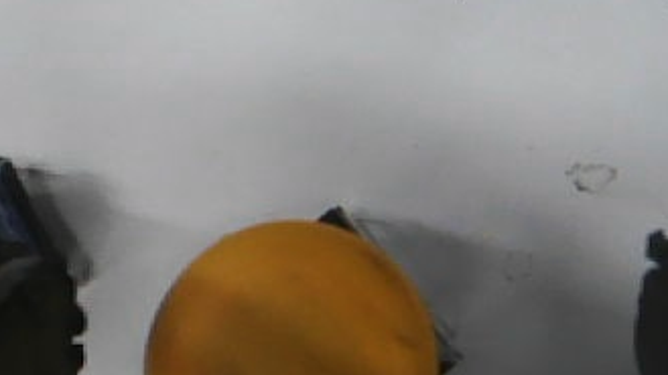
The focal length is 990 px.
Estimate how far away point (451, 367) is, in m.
0.191
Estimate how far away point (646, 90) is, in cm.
20.1
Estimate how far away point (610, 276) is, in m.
0.193
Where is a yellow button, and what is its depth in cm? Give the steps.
Position in the image: (293, 357)
Edges: (147, 373), (435, 373)
Size in pixels = 435 − 147 = 288 px
True size ≈ 3.5 cm
Distance = focal length × true size / size in pixels = 990 × 3.5 / 288 = 12.0 cm
